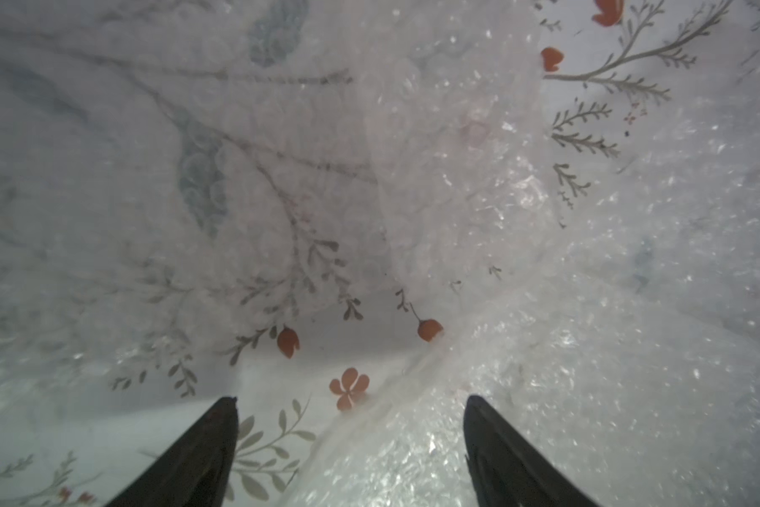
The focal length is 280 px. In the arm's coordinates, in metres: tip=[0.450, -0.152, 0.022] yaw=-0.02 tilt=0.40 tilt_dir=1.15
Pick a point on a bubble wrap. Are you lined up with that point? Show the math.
Bubble wrap: pixel (624, 358)
Where the gripper would land: (354, 386)
Gap right in the image ≈ 0.121 m
Gap up in the image ≈ 0.002 m
Image right, in the arm's axes = (cos(yaw), sin(yaw)) = (cos(-0.02), sin(-0.02)) = (1.000, -0.020)
Image up, in the arm's axes = (-sin(yaw), cos(yaw)) = (0.020, 1.000)
Move = gap right × image right + gap up × image up = 0.121 × (1.000, -0.020) + 0.002 × (0.020, 1.000) = (0.121, 0.000) m
New position = tip + move = (0.450, -0.152) + (0.121, 0.000) = (0.571, -0.152) m
Length of the move = √(0.121² + 0.000²) = 0.121 m
Lined up (within 0.02 m)? 0.121 ≥ 0.02, so no
